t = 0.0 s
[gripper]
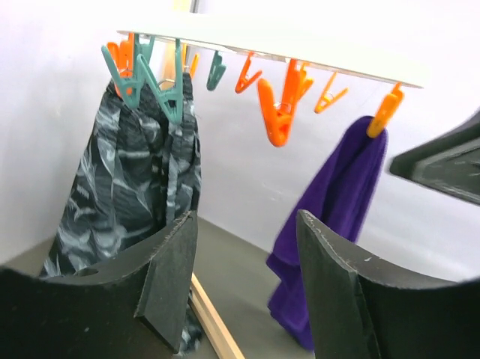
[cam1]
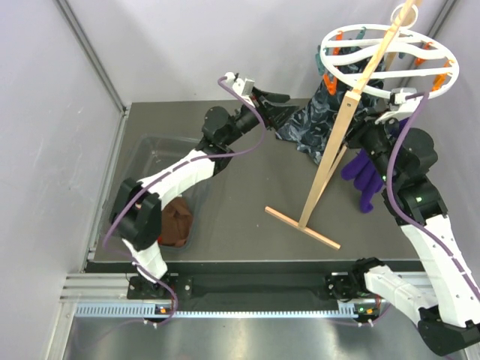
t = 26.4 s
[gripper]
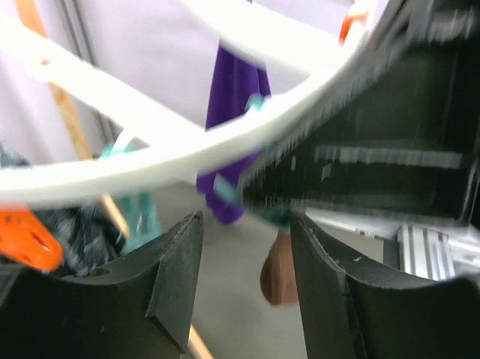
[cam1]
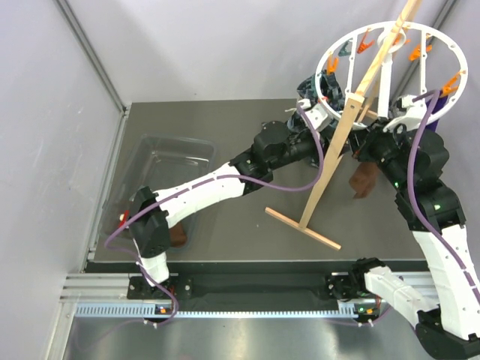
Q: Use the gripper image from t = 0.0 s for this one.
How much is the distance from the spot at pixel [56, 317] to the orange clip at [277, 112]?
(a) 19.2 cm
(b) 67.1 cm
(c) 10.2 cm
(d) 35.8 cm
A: a
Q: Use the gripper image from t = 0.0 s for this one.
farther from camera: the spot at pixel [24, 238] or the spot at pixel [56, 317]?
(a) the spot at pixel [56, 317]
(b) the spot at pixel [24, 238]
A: b
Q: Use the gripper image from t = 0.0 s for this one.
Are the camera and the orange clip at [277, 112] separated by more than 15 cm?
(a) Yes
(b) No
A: a
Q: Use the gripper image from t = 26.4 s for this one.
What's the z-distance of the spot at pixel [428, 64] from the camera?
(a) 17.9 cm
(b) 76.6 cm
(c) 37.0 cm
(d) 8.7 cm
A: d
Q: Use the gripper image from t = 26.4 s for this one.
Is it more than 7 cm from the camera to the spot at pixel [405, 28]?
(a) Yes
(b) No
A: a
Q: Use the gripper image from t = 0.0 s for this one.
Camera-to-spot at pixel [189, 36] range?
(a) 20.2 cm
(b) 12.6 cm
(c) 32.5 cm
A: a
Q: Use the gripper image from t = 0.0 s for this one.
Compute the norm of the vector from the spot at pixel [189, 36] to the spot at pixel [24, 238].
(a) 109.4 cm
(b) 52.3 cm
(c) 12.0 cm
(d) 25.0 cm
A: b
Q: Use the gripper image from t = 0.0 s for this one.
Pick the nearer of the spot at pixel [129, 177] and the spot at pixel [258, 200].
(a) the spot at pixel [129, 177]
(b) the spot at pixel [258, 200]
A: a
